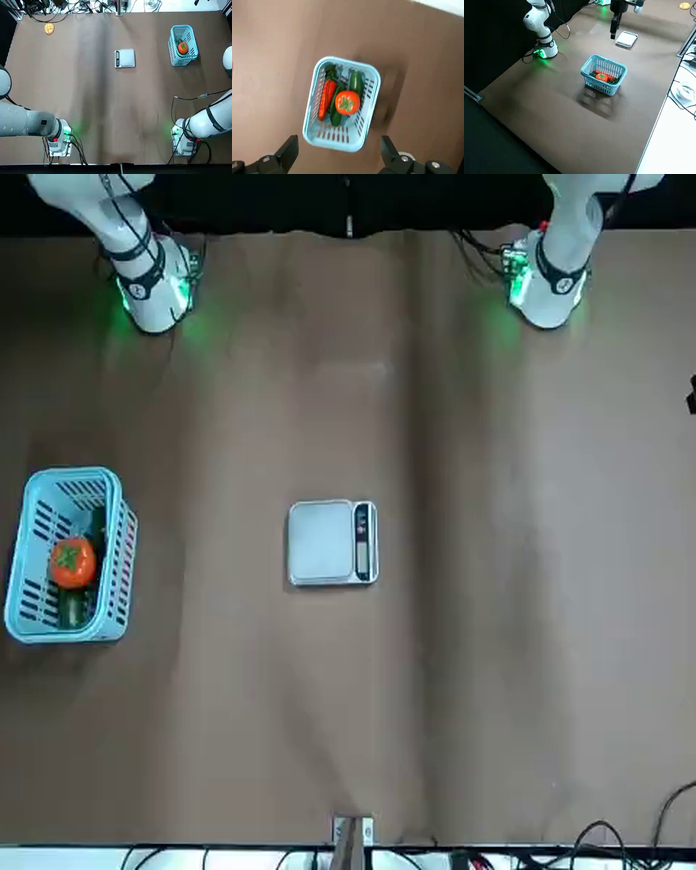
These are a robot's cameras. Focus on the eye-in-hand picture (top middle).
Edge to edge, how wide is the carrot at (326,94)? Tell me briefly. Just about 37 mm.
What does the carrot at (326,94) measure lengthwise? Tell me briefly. Somewhere around 162 mm.
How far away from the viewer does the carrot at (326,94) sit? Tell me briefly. About 527 mm.
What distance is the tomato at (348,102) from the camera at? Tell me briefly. Looks like 485 mm.
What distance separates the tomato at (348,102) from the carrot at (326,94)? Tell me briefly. Just about 93 mm.
